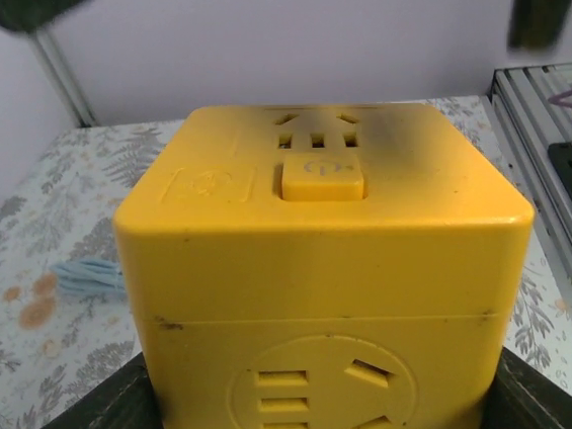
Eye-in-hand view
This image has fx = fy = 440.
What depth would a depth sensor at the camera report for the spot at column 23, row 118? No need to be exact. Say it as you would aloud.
six hundred ninety-nine millimetres

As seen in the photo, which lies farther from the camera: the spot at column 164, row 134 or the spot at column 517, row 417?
the spot at column 164, row 134

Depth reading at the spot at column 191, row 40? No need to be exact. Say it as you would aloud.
seven hundred four millimetres

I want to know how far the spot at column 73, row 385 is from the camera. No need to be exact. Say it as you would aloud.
four hundred twenty-four millimetres

